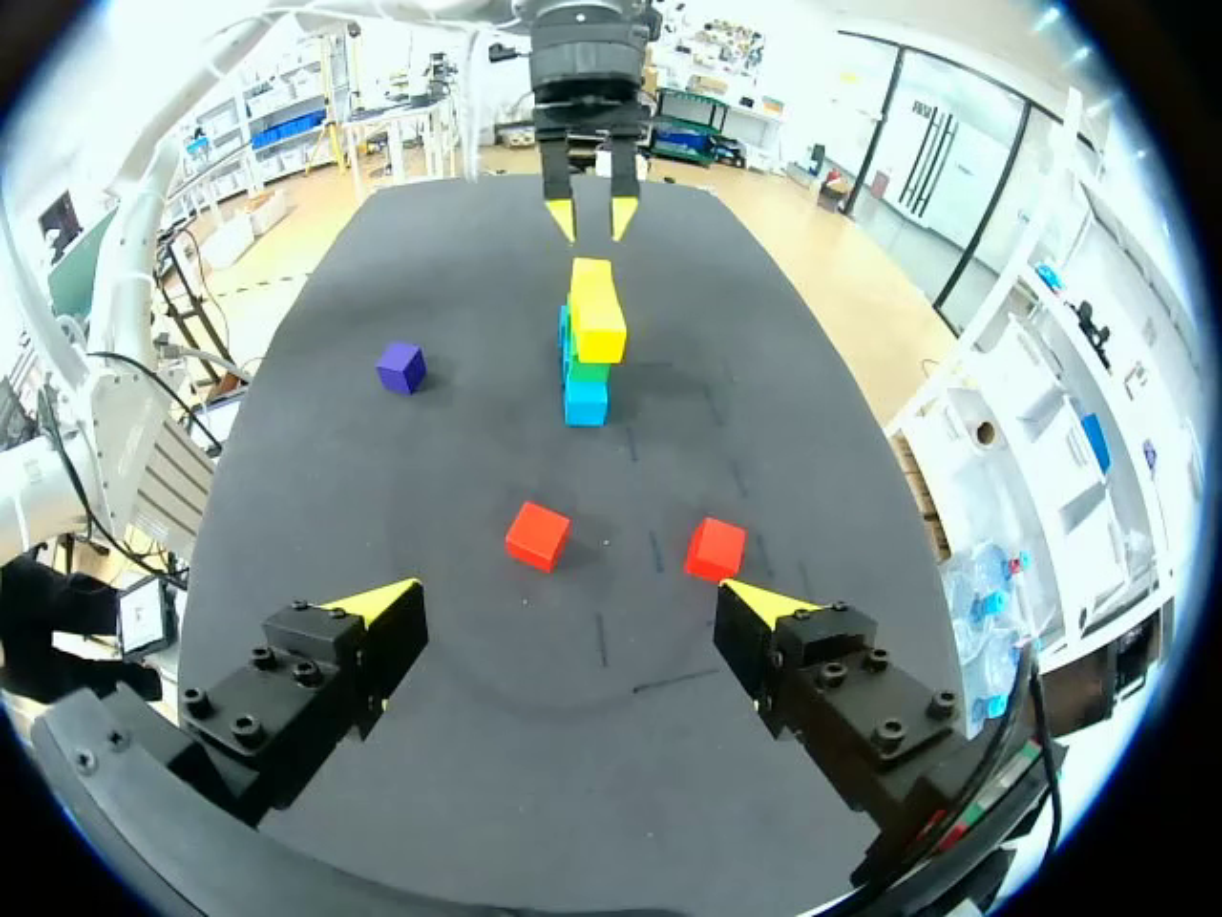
The small purple cube at pixel (401, 367) stays put; if you carried the yellow cube at pixel (600, 329) there, would you move it right or left across the image? Answer: left
relative to the small purple cube at pixel (401, 367), is the red cube at pixel (537, 535) down or up in the photo Answer: down
If someone slid the red cube at pixel (537, 535) over to the yellow cube at pixel (600, 329), would it travel up or down in the frame? Answer: up
Is the yellow cube at pixel (600, 329) narrow enough for fingers limited to a 0.074 m opening? (Y/N) Answer: Y
